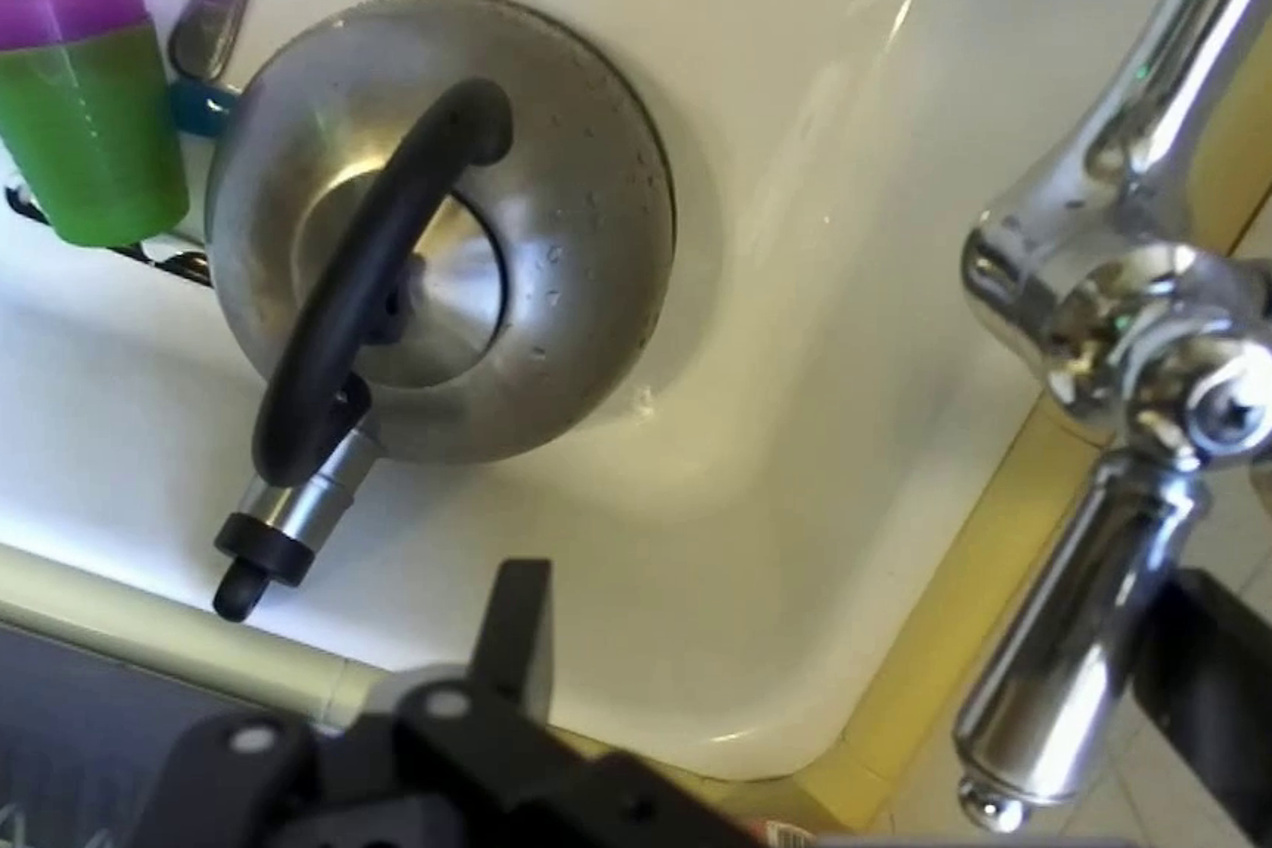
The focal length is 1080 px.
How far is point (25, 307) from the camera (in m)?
0.51
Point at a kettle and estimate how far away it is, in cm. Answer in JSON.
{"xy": [584, 291], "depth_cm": 39.6}
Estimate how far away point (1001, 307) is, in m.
0.19
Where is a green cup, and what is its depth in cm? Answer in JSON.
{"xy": [84, 137], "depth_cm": 44.1}
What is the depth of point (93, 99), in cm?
43.4
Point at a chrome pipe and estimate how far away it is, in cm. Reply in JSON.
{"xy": [1182, 84], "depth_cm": 17.6}
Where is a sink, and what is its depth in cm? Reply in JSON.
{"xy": [783, 586], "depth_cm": 46.7}
